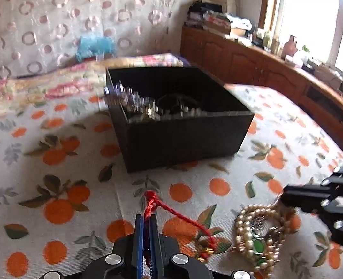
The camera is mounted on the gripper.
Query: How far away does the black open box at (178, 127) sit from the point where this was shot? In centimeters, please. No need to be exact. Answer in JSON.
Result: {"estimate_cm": 16}
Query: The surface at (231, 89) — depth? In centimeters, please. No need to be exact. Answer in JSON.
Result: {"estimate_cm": 37}
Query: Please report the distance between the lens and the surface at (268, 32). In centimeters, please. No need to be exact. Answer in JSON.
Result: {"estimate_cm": 156}
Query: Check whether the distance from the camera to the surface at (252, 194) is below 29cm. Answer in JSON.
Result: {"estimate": true}
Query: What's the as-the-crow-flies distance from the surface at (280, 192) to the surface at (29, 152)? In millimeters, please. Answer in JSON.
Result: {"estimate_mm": 277}
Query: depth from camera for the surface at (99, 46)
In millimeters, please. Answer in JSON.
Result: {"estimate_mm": 1693}
